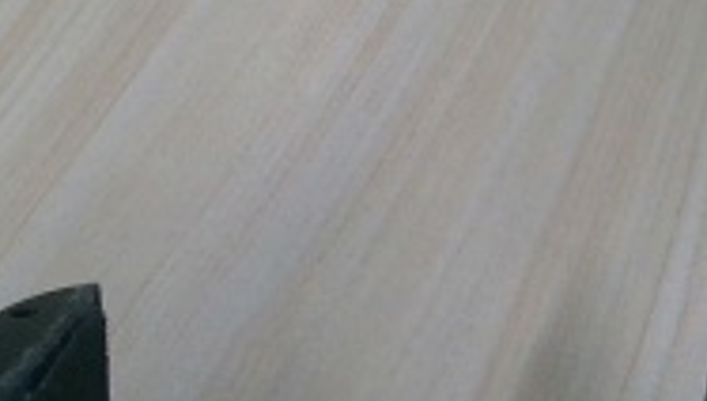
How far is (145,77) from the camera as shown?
161 millimetres

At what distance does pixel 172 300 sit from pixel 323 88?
0.168 ft

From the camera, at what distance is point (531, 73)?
0.540 feet

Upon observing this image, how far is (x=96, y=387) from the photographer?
88mm

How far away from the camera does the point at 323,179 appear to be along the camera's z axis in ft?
0.496

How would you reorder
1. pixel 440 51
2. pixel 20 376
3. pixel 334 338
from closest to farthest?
pixel 20 376 < pixel 334 338 < pixel 440 51

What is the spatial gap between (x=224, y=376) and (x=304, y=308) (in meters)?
0.018

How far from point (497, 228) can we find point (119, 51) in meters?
0.082

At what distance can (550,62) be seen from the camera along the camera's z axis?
0.166m

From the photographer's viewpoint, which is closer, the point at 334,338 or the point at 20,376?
the point at 20,376

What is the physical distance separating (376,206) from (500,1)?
5.5cm

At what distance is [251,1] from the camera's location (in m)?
0.172

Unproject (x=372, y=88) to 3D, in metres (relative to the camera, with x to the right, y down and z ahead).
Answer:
(0.004, -0.021, 0.162)

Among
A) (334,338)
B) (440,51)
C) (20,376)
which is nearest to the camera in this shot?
(20,376)

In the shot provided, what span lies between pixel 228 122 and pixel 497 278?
58 millimetres

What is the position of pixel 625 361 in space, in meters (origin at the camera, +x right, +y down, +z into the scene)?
(0.045, 0.027, 0.135)

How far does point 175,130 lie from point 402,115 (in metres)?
0.043

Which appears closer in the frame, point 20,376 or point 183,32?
point 20,376

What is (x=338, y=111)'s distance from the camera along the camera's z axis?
159 mm

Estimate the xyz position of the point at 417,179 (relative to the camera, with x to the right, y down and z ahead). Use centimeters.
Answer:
(1.2, -0.3, 15.2)

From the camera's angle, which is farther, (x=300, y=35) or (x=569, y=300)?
(x=300, y=35)

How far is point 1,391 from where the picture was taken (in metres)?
0.069

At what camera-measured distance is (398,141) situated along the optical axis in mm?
156
